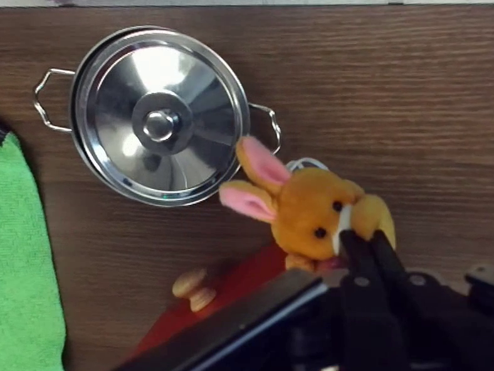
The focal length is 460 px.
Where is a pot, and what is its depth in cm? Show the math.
Position in the image: (158, 105)
Edge pixels: (97, 176), (217, 55)
Size in pixels = √((217 − 97)² + (176 − 55)²) = 170 px
True size ≈ 10.0 cm
Distance = focal length × true size / size in pixels = 460 × 10.0 / 170 = 27.1 cm
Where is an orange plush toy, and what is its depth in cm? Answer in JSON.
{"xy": [311, 204], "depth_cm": 16.8}
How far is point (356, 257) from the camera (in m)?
0.150
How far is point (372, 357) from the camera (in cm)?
9.2
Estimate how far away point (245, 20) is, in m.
0.272
